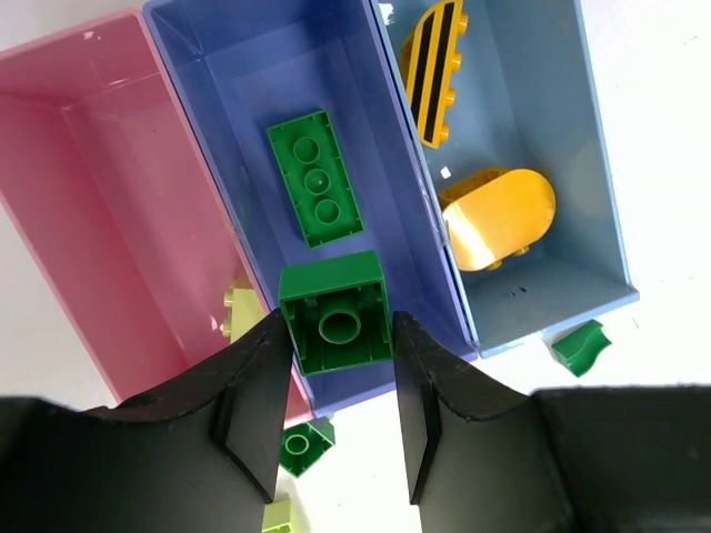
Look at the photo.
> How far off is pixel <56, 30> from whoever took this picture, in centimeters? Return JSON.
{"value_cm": 20.2}
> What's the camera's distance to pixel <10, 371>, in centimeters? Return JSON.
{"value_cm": 24.1}
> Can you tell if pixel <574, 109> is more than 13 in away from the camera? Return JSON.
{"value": false}
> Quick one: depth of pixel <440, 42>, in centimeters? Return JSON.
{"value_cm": 18.8}
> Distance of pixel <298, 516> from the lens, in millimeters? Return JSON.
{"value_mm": 278}
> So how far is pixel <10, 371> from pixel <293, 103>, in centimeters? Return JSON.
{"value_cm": 21.6}
